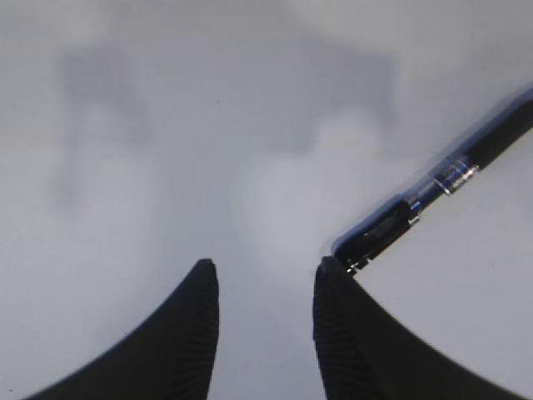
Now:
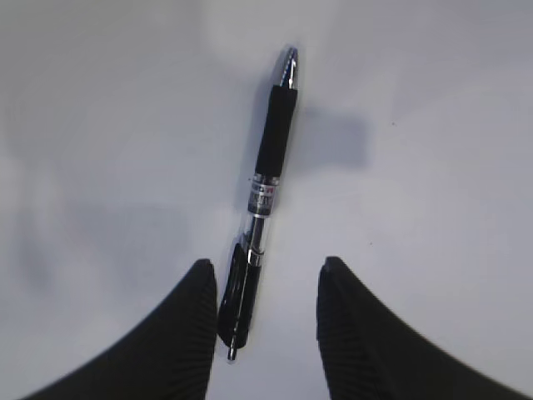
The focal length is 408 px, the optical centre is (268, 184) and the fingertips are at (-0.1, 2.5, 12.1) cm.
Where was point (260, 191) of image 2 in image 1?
[464, 174]
